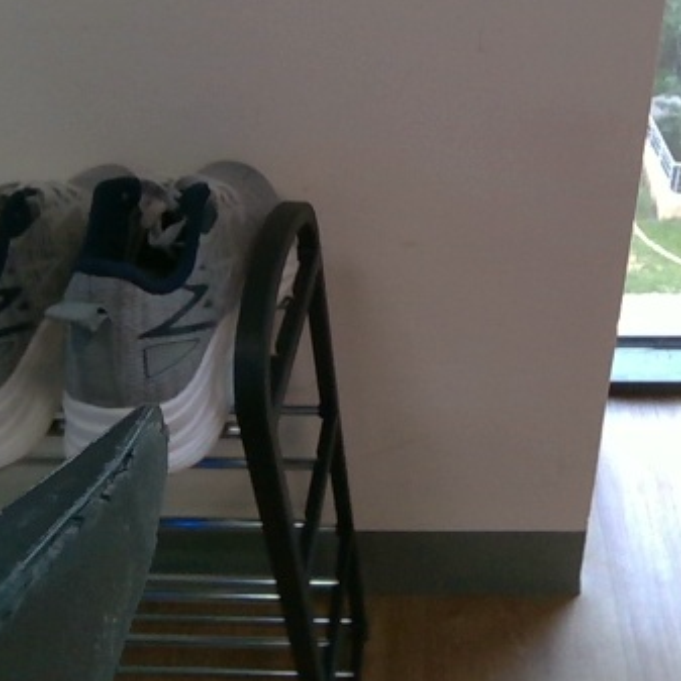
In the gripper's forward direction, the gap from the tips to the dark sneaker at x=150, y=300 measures 26.2 cm.
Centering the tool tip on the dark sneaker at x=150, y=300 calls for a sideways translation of 15.3 cm left.
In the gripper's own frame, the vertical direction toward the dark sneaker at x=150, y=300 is down.
